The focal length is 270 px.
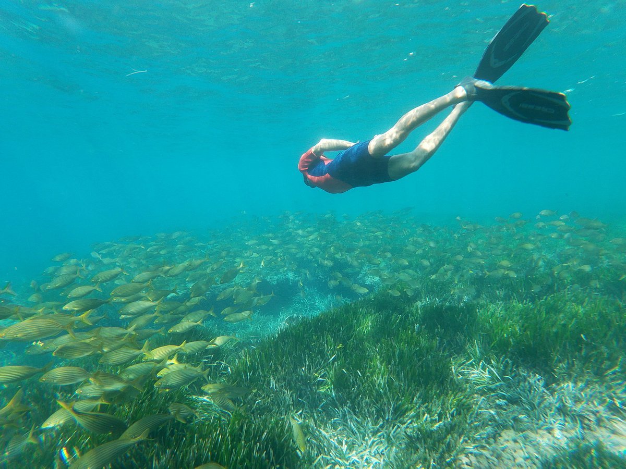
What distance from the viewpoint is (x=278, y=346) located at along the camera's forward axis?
5.11 metres

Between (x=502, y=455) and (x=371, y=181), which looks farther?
(x=371, y=181)

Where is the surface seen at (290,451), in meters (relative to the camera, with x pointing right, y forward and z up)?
(-0.24, 2.97, -2.37)

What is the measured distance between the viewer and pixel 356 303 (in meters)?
7.21

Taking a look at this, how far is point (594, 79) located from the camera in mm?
23281

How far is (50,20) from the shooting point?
44.9 ft

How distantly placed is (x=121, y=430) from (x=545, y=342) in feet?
18.2

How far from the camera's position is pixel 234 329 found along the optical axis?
9.41 metres

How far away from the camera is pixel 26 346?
9.85m

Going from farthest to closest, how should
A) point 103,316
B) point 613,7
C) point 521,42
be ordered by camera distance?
point 613,7 → point 103,316 → point 521,42

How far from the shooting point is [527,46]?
4.82m

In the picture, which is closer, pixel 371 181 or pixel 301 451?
pixel 301 451

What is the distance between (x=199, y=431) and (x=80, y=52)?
22910mm

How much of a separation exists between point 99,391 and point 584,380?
622 cm

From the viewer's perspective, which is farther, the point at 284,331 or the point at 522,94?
the point at 284,331

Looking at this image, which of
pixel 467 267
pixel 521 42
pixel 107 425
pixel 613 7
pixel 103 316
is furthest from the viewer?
pixel 613 7

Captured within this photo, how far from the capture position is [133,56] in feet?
55.7

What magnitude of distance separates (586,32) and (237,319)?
81.0 ft

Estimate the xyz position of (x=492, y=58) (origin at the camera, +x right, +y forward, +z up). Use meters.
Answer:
(3.21, 4.86, 3.16)

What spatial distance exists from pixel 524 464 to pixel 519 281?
6449mm

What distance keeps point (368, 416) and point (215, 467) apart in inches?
81.3

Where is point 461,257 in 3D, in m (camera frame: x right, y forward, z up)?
(5.57, 10.16, -0.87)

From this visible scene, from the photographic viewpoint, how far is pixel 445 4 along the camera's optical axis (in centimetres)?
1338
